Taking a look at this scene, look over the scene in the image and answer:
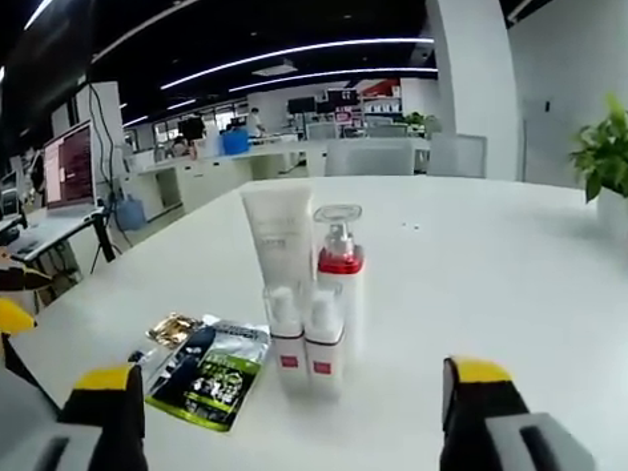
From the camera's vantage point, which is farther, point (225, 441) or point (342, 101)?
point (342, 101)

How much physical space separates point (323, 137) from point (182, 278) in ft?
11.358

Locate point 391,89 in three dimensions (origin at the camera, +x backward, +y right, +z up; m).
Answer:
(-4.980, 1.622, 2.941)

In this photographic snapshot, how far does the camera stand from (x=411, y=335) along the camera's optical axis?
0.304m

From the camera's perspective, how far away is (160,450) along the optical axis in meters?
0.171

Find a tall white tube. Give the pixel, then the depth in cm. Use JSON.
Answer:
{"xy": [281, 232], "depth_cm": 23.5}

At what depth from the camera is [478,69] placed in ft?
6.204

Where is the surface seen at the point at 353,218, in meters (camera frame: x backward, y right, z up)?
(-0.223, 0.032, 0.013)

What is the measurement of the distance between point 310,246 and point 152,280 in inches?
15.98

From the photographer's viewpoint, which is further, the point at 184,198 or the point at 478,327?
the point at 184,198

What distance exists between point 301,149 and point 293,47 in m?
2.823

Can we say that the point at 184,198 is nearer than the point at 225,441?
No

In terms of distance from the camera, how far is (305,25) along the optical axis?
3261 millimetres

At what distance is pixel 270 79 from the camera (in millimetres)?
5038

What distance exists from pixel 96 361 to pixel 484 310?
539 millimetres

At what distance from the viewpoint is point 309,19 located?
3049 millimetres

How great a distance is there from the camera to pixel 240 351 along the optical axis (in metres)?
0.298

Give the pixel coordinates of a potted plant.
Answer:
(624, 156)

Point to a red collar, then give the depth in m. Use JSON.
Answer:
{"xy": [339, 272], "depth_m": 0.227}

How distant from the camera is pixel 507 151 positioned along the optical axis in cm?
213.9
